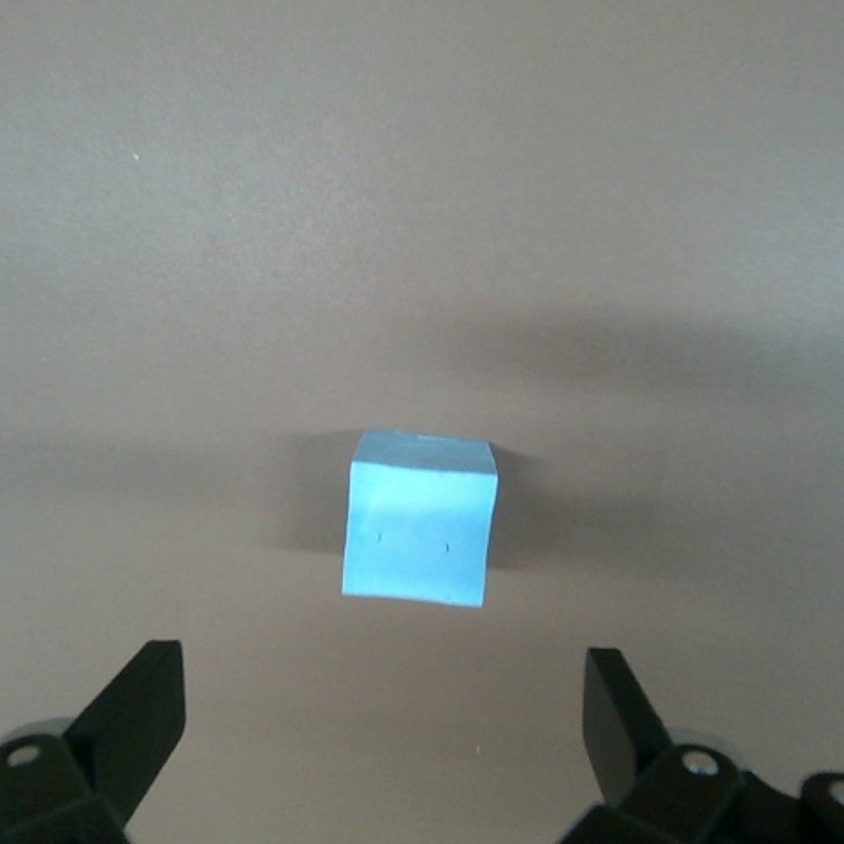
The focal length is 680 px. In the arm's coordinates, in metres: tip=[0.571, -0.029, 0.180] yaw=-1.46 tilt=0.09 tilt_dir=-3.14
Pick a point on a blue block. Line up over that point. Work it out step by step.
Blue block: pixel (424, 491)
Spot straight below the gripper: (406, 522)
Gap right in the picture ≈ 0.009 m
Gap up in the picture ≈ 0.013 m
Picture right, in the arm's axes = (cos(yaw), sin(yaw)) = (cos(-1.46), sin(-1.46)) = (0.111, -0.994)
Picture up, in the arm's axes = (-sin(yaw), cos(yaw)) = (0.994, 0.111)
Move = gap right · picture right + gap up · picture up = 0.009 · (0.111, -0.994) + 0.013 · (0.994, 0.111) = (0.014, -0.008) m
New position = tip + move = (0.571, -0.029) + (0.014, -0.008) = (0.585, -0.037) m
Distance to move = √(0.014² + (-0.008)²) = 0.016 m
Lined up before the move (within 0.02 m)? 0.016 < 0.02, so yes
